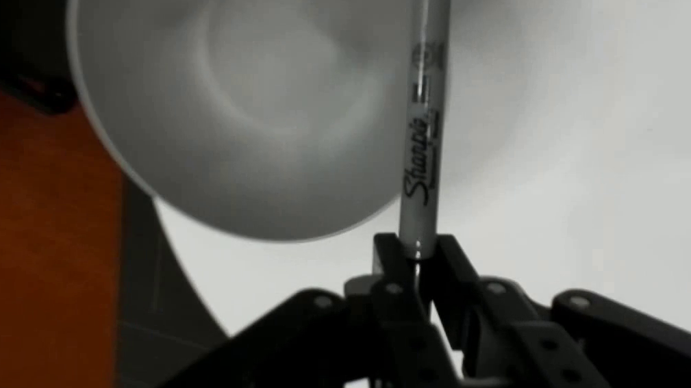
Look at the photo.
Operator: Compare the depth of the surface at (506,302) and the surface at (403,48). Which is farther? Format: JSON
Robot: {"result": "surface at (403,48)"}
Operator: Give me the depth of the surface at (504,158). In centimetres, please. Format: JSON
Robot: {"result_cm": 30.5}
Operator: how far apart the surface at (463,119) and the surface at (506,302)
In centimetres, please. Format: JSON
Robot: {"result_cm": 18.9}
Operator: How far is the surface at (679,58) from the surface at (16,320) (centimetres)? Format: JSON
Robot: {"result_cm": 173.9}
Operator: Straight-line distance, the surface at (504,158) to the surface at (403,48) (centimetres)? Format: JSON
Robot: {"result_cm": 9.0}
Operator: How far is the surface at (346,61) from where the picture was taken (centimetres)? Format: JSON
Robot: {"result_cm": 28.3}
